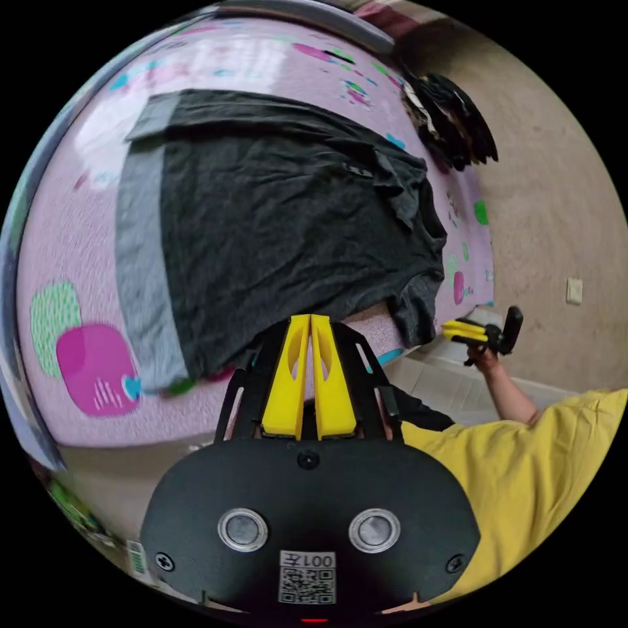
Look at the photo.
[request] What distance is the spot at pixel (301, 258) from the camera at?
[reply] 22.7 centimeters
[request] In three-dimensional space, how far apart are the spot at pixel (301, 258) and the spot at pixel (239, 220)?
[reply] 8.9 centimeters
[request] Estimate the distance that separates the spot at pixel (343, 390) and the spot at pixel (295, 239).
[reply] 19.8 centimeters
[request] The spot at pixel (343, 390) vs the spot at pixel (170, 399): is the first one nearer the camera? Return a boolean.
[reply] true
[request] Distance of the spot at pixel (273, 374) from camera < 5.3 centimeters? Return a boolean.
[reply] false
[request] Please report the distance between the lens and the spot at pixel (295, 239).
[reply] 22.0 centimeters
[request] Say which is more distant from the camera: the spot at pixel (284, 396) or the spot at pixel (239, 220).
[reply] the spot at pixel (239, 220)
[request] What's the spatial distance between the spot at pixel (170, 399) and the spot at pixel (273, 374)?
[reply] 18.5 centimeters
